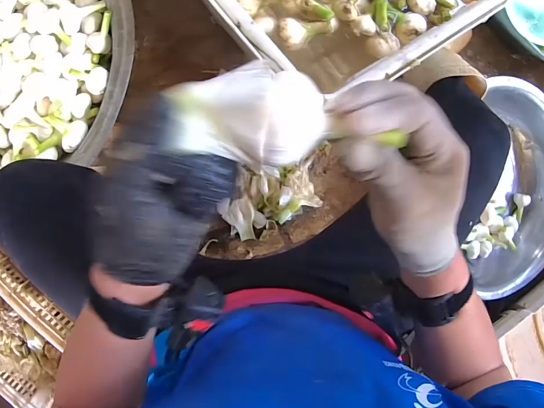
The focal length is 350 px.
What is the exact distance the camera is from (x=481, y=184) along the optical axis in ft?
1.363

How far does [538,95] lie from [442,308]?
0.777m

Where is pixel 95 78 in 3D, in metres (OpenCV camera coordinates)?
(-0.365, -0.256, 0.632)

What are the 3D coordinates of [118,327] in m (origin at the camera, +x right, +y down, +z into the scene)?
(-0.115, 0.094, 0.236)

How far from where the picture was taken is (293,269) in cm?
44.3

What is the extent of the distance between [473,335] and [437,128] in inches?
8.16

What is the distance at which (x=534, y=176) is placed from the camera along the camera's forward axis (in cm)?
85.0

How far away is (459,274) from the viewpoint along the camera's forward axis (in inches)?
10.07

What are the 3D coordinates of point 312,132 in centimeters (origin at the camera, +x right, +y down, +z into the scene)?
(2.3, -4.0, 19.4)

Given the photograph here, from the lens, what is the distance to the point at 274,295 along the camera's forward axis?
0.379 meters

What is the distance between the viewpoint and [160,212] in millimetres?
198

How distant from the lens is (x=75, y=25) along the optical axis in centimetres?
58.9

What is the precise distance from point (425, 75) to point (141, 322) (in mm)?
655

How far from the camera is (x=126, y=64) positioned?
60.1cm

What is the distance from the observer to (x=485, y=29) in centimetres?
76.2
